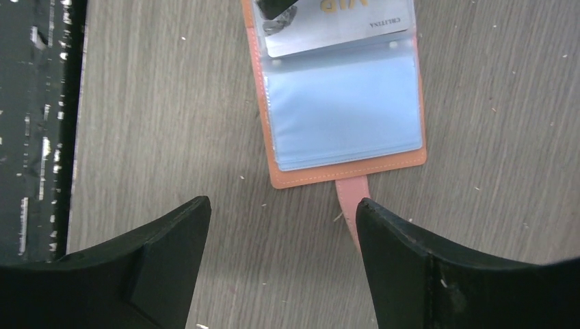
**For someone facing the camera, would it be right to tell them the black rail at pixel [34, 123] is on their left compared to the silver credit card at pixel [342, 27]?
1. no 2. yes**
1

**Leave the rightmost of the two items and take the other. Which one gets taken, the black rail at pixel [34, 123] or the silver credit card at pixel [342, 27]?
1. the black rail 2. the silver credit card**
1

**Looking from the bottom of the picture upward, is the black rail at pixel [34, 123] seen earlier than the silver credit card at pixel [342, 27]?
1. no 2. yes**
2

